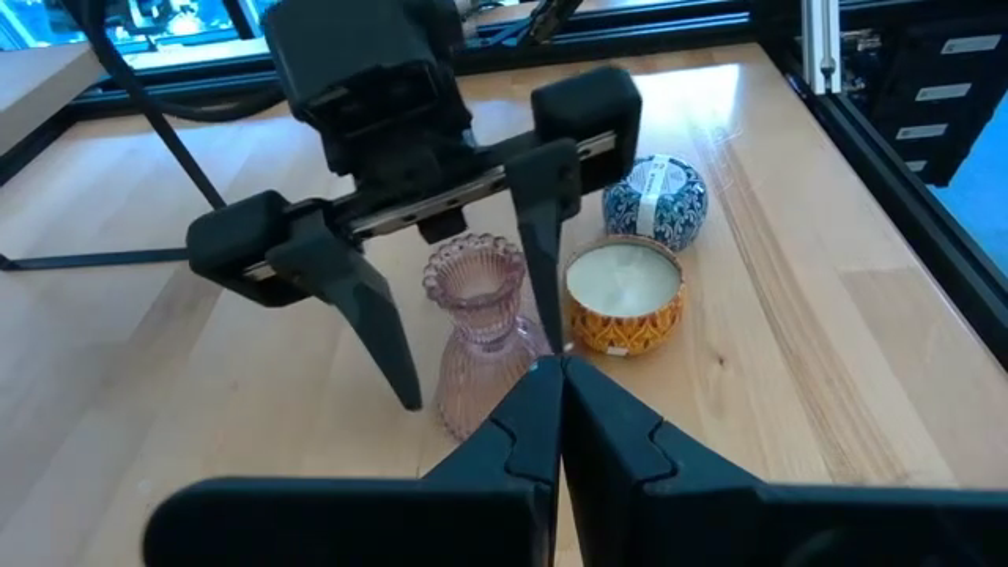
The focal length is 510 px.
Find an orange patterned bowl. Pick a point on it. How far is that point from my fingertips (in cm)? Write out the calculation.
Where the fingertips would meet: pixel (556, 378), depth ~ 11.0 cm
Orange patterned bowl: pixel (624, 284), depth ~ 25.4 cm
Ahead = object depth - fingertip depth = 25.4 - 11.0 = 14.4 cm
Right of the fingertips ~ 4.7 cm
Down from the fingertips ~ -2.2 cm
Straight-line distance = sqrt(ahead**2 + right**2 + down**2) = sqrt(14.4**2 + 4.7**2 + (-2.2)**2) = 15.3 cm
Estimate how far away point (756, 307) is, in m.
0.273
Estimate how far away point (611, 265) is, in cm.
26.4
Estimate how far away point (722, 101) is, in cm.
41.7
